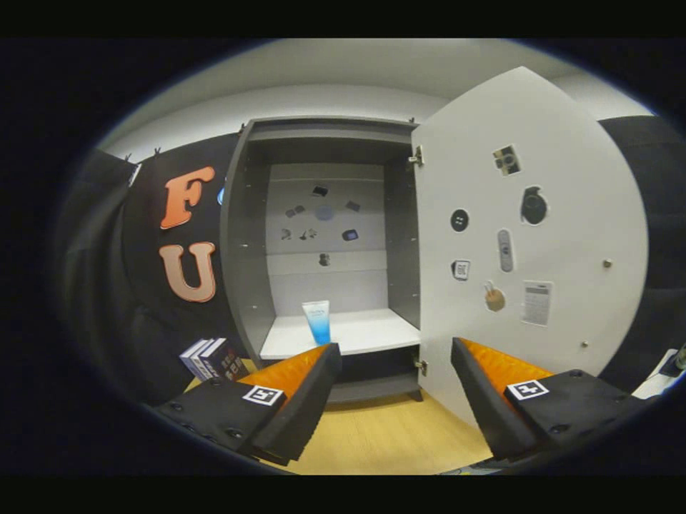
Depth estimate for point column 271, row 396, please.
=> 8cm
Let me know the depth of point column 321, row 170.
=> 74cm
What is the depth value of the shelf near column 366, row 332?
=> 59cm
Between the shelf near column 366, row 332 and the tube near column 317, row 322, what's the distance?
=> 18cm
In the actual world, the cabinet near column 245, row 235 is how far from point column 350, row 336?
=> 38cm
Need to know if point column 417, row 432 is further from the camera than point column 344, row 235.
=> No
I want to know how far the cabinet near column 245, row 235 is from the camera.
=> 51cm
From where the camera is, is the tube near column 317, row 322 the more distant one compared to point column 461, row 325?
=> Yes
